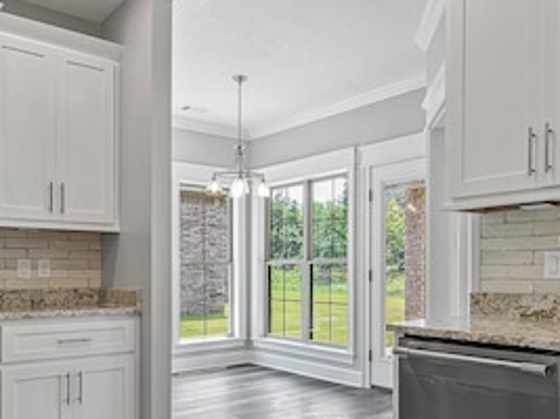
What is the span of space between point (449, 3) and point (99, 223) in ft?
7.49

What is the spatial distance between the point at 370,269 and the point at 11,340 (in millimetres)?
3396

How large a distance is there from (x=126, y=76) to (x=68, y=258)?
4.10 ft

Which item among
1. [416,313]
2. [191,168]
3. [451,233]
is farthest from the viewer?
[191,168]

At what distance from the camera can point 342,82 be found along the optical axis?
5292mm

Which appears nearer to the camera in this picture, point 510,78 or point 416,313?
point 510,78

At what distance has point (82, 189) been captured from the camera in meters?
3.44

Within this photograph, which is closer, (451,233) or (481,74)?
(481,74)

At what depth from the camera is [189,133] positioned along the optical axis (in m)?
6.40

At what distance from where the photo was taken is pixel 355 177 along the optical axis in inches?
222

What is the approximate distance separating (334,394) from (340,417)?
0.79 metres

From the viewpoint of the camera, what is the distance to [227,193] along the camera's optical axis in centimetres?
648

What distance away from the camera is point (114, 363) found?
318cm

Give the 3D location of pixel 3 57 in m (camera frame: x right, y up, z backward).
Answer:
(-1.53, 0.82, -3.26)

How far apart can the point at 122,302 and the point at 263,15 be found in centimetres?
211

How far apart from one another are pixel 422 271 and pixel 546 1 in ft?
10.6

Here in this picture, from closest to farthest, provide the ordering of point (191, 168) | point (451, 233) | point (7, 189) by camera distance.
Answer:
point (7, 189), point (451, 233), point (191, 168)

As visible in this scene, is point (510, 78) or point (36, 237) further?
point (36, 237)

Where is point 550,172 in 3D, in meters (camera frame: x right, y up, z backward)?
(1.02, 0.13, -2.14)

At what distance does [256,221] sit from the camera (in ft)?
21.8

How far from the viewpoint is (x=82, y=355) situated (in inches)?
121

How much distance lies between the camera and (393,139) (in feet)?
17.5

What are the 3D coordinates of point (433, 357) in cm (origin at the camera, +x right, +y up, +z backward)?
(56, -55, -201)
